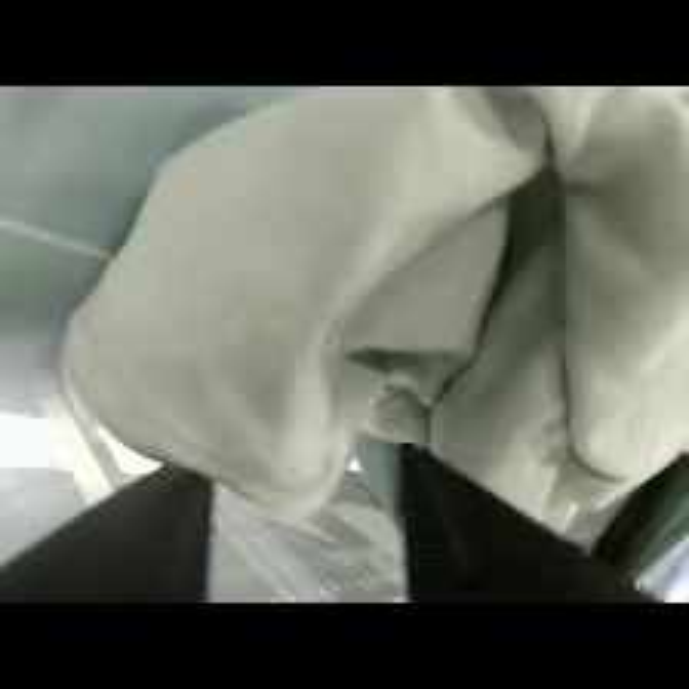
Give me the range from the camera to point (50,189). [cm] Number only.
Answer:
14.2
Give me the range from the camera to point (41,152). [cm] Number only.
Answer:
13.7
Give me the range from the camera to point (26,109). [cm] Number only.
Answer:
13.1
Give me the range from the camera to point (26,262). [cm] Number only.
Answer:
14.7
Give me the range from the camera to point (26,419). [cm] Number only.
Answer:
16.6
Give me the range from the camera to point (38,186). [cm] Number only.
Answer:
14.0
Camera distance of point (35,223) (cm)? Number only.
Answer:
14.3
